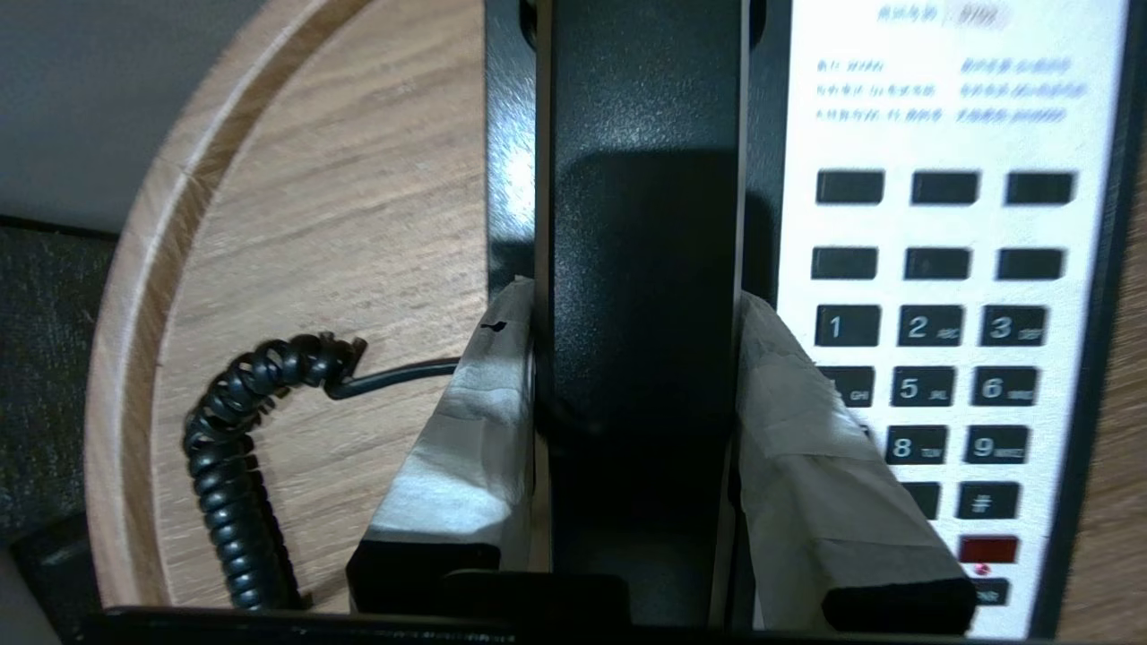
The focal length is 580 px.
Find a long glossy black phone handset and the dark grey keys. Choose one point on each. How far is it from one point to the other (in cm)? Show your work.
Long glossy black phone handset: at (642, 223), depth ≈ 11.1 cm
Dark grey keys: at (931, 326), depth ≈ 13.8 cm
Offset across the image ≈ 7.6 cm
Depth offset = 13.8 - 11.1 = 2.7 cm
Distance = √(offset across the image² + depth offset²) = √(7.6² + 2.7²) = 8.1 cm
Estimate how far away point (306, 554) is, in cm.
18.4
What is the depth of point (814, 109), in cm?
12.8
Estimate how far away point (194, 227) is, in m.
0.179
